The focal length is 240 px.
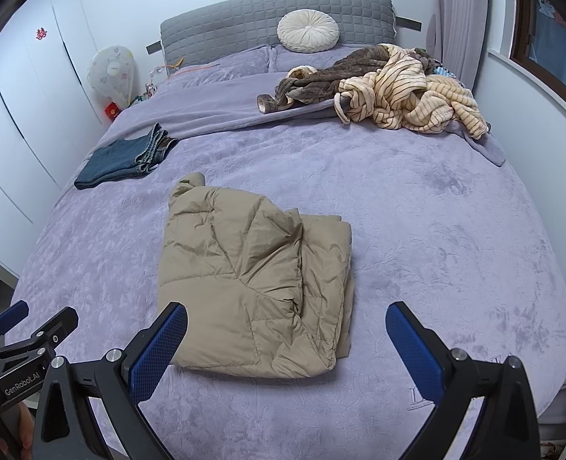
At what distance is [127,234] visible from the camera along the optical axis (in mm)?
488

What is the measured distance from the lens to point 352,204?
0.475 m

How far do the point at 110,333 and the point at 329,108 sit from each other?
0.824m

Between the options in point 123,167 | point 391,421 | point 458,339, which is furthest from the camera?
point 123,167

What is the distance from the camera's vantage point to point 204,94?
903 millimetres

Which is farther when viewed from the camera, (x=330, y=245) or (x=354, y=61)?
(x=354, y=61)

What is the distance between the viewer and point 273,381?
297 mm

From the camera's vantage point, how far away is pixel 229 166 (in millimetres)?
592

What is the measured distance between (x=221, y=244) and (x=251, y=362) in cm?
16.5

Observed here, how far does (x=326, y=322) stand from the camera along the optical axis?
0.277 meters

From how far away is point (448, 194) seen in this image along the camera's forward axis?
0.460m

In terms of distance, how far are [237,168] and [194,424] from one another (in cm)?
56.6

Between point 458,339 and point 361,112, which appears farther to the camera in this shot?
point 361,112

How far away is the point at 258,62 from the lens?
1.107 m

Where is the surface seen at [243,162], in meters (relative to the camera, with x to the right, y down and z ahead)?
(-0.104, -0.176, 0.595)

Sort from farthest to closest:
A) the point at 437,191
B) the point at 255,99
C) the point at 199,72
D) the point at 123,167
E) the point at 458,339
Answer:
the point at 199,72
the point at 255,99
the point at 123,167
the point at 437,191
the point at 458,339

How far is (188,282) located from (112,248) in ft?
1.110

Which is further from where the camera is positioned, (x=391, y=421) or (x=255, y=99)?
(x=255, y=99)

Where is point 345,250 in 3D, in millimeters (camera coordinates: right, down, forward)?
(87, 29, 324)

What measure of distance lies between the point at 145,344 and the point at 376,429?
1.098ft

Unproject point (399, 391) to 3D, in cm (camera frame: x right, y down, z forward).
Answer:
(16.9, 23.3, 25.1)

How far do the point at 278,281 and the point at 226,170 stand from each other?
0.390m

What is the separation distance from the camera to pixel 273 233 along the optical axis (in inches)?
12.96
